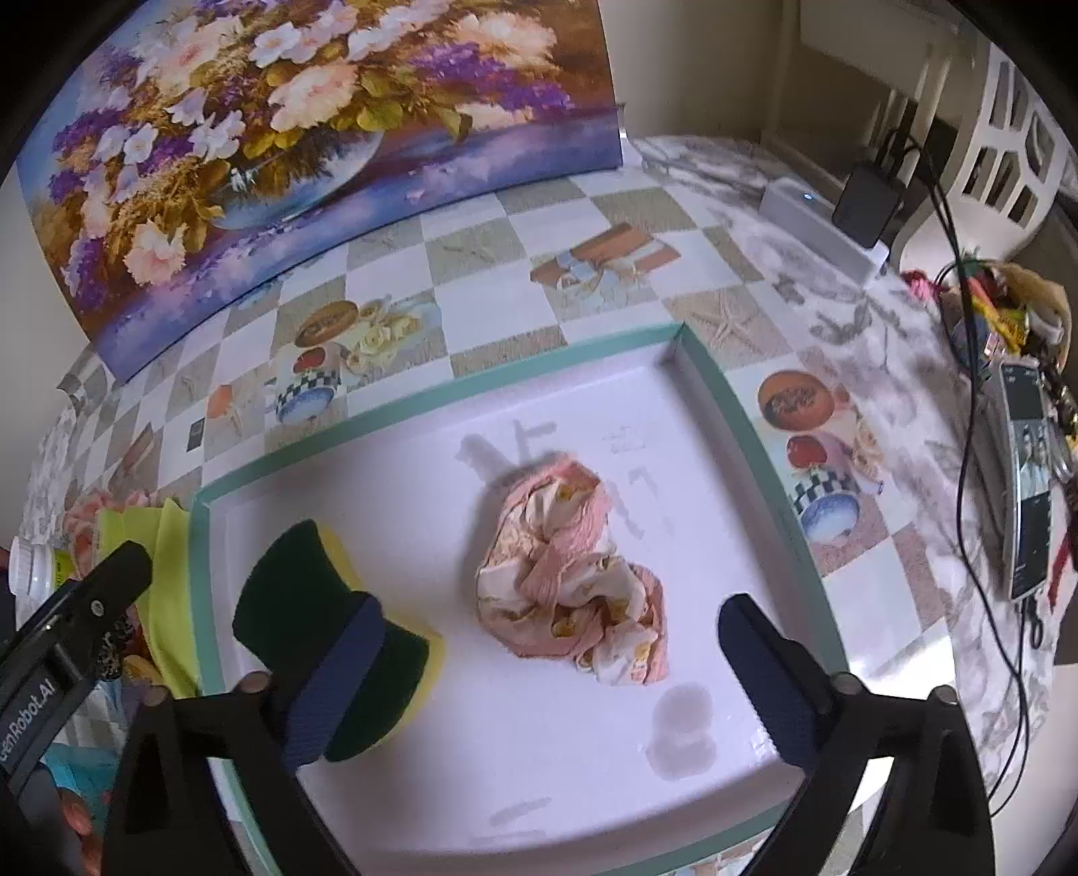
How wide do my fingers need to spread to hold the crumpled pink floral cloth?
A: 4.7 inches
B: 2.3 inches
B
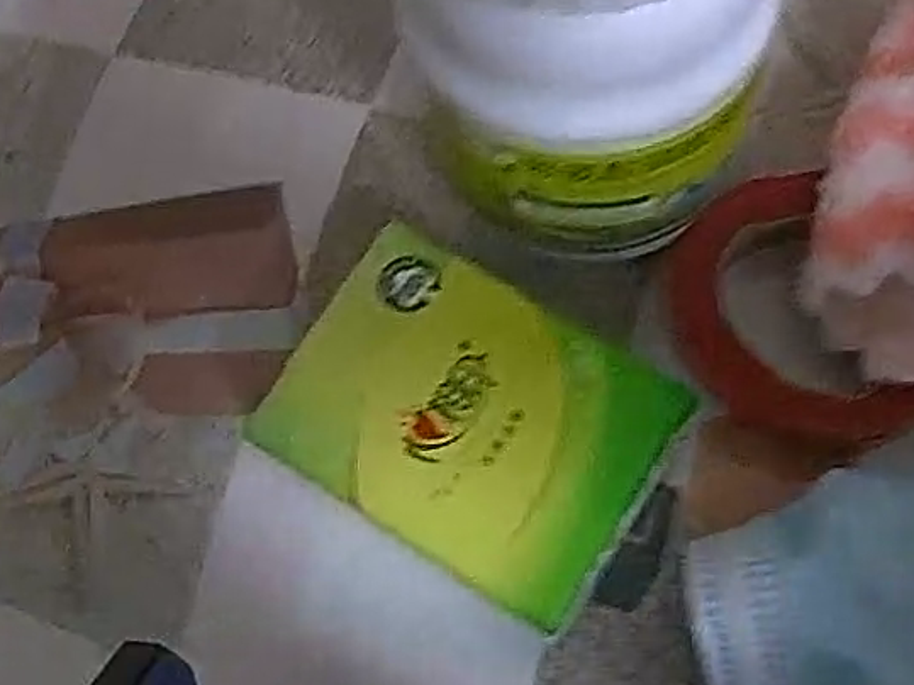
How wide do my fingers need to spread to hold the green box?
A: 2.5 inches
B: 1.3 inches
A
